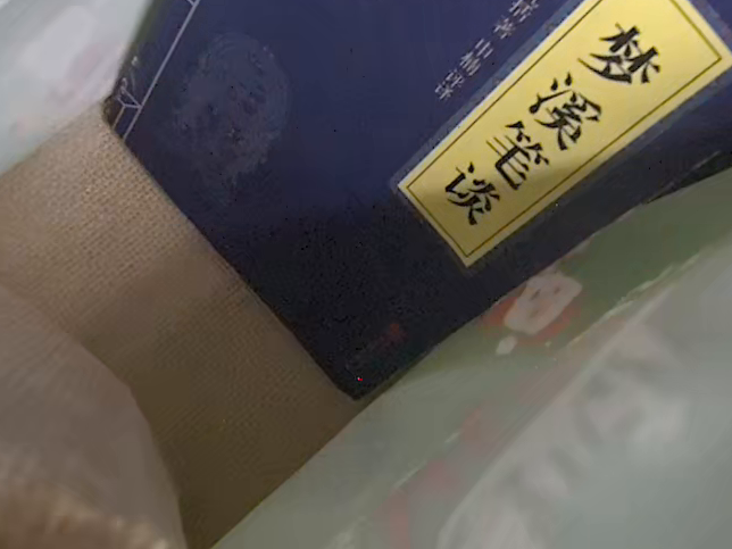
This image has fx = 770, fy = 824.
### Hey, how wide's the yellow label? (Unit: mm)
Close to 31 mm.

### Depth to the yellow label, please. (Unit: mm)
I'd estimate 170 mm.

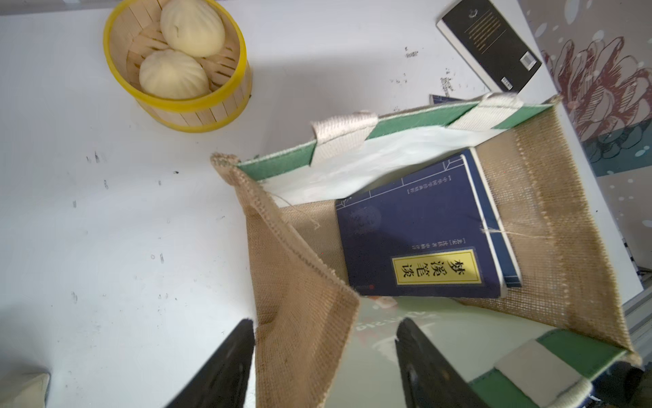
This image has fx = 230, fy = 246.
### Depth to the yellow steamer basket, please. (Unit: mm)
I'd estimate 307 mm.

